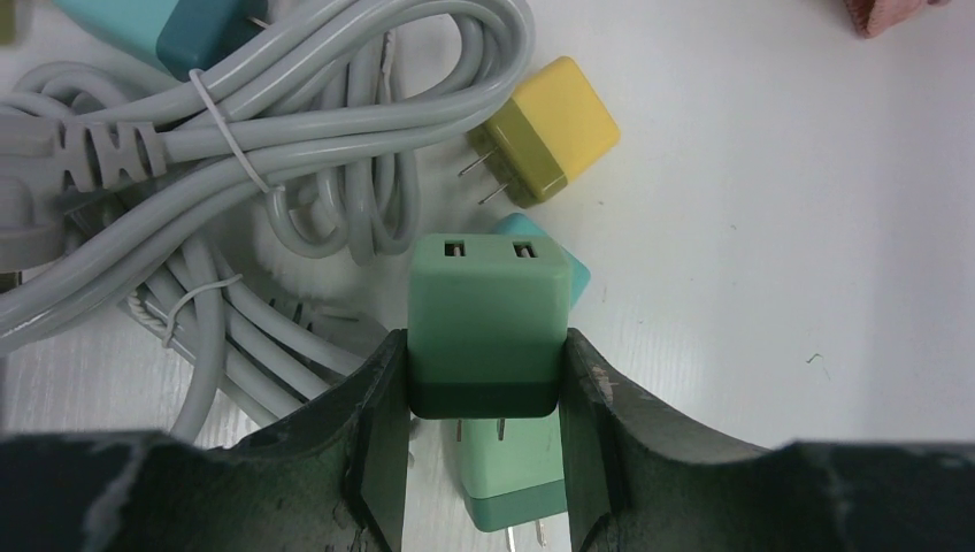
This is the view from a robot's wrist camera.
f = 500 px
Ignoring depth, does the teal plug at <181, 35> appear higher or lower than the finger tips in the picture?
higher

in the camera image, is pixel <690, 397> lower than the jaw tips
yes

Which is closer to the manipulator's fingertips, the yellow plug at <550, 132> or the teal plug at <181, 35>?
the yellow plug

